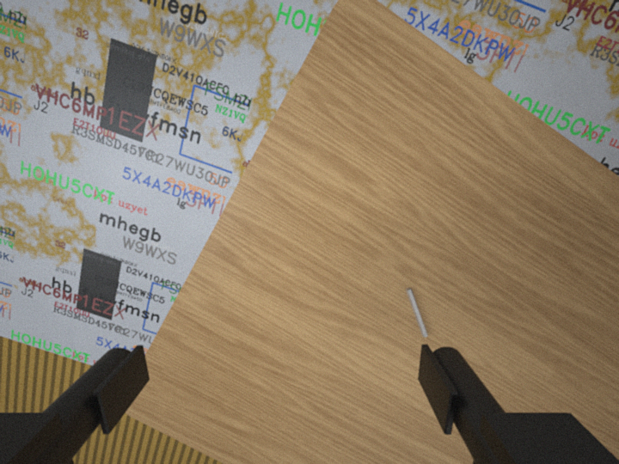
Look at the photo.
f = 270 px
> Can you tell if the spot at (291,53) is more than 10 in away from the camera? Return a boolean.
false
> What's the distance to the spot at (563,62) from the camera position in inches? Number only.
6.5
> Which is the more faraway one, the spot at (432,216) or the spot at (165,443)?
spot at (165,443)
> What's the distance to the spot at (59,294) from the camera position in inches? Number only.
9.0
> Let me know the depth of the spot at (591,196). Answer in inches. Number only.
7.3
